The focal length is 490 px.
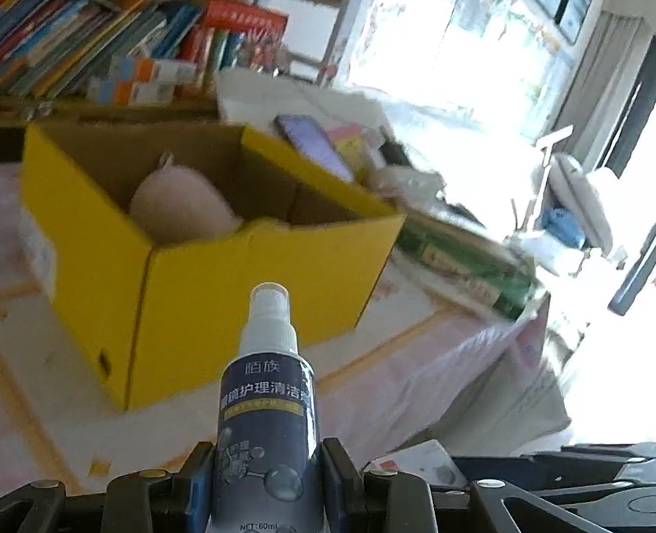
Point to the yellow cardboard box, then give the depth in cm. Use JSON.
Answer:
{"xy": [205, 299], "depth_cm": 27.5}

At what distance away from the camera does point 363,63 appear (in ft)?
5.031

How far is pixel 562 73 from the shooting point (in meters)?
3.003

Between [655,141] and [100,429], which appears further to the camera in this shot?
[655,141]

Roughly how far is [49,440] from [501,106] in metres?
2.672

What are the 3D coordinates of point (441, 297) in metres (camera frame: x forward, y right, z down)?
(0.590, 0.138, 0.035)

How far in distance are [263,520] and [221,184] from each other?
45.4 centimetres

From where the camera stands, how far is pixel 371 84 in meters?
1.610

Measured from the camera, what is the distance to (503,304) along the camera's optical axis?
2.016 feet

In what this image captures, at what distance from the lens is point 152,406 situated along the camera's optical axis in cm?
29.2

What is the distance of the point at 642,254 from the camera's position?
3421 millimetres

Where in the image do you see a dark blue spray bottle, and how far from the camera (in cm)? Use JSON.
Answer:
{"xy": [267, 438], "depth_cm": 12.0}

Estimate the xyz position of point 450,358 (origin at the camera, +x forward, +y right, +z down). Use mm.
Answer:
(498, 128, 93)

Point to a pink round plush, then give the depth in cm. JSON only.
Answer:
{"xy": [178, 207], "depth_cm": 40.6}

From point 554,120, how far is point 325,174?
3611 millimetres

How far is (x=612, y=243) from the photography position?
2875 millimetres

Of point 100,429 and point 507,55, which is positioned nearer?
point 100,429

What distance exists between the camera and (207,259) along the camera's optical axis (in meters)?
0.258

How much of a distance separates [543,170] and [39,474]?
8.806ft

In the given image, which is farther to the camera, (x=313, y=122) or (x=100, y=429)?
(x=313, y=122)
